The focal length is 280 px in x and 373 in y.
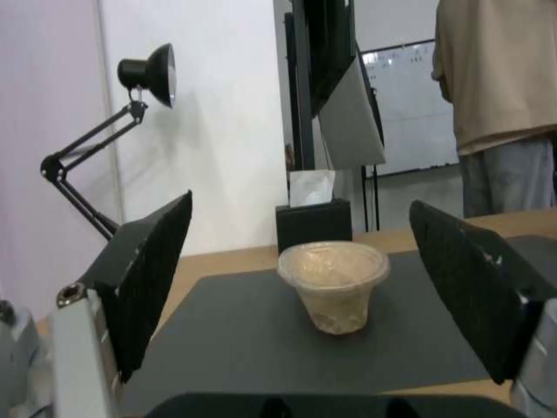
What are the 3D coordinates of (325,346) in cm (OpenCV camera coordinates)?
(5.9, 12.8, 35.6)

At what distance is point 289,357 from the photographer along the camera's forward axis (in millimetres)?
342

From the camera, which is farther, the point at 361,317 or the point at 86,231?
the point at 86,231

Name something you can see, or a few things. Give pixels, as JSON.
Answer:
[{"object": "shallow beige bowl", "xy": [334, 285]}]

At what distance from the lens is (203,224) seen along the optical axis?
2.975ft

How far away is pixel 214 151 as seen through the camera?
89.0 cm

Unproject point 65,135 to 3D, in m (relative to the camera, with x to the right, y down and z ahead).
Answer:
(-0.659, -0.175, 0.861)

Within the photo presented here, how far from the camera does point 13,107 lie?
856mm

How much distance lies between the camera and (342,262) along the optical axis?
463 mm

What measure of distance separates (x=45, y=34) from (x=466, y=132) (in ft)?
5.103

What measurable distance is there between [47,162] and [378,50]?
282.6 cm

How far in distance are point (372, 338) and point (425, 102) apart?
9.606 feet

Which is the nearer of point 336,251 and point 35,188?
point 336,251

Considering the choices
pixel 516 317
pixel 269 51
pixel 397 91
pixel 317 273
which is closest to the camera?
pixel 516 317

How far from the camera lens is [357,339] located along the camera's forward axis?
0.360m

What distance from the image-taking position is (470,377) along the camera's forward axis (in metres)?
0.276

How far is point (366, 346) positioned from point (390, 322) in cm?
6.2

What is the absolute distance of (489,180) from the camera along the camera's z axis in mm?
1170
